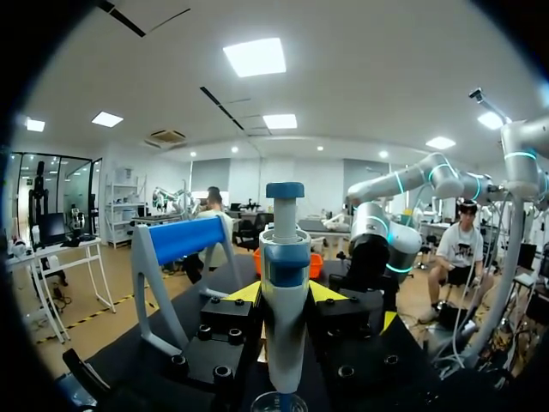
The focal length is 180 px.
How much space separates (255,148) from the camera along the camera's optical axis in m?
4.776

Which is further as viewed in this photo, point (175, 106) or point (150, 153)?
point (150, 153)

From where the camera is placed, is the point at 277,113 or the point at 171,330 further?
the point at 277,113

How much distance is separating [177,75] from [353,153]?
4691 millimetres

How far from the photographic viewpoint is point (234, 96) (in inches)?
88.23

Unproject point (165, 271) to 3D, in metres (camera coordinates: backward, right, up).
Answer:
(-2.257, -1.801, -0.863)

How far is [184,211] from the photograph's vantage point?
2745 mm

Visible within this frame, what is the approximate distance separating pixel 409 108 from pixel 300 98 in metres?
1.787

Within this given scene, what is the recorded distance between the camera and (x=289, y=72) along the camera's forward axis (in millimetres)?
1721

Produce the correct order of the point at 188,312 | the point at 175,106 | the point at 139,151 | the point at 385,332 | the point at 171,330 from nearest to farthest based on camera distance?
the point at 171,330
the point at 385,332
the point at 188,312
the point at 175,106
the point at 139,151

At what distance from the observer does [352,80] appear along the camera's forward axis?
5.676 ft

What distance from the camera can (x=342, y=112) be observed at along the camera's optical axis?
8.759 ft

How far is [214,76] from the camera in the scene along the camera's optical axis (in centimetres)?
167.9

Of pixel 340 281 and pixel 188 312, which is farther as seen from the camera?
pixel 188 312

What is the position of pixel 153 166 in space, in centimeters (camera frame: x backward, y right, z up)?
(-427.7, -383.9, 142.6)

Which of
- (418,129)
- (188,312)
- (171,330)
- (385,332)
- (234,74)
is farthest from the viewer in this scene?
(418,129)

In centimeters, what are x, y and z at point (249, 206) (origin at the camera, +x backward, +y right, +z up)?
(-493.4, -93.7, 23.4)

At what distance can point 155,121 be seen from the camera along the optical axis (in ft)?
8.272

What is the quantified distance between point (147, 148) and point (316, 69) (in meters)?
4.831

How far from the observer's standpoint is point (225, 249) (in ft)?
1.641

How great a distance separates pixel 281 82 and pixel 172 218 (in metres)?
2.838

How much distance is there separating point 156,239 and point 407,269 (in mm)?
589

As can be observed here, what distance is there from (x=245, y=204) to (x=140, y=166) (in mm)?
3471
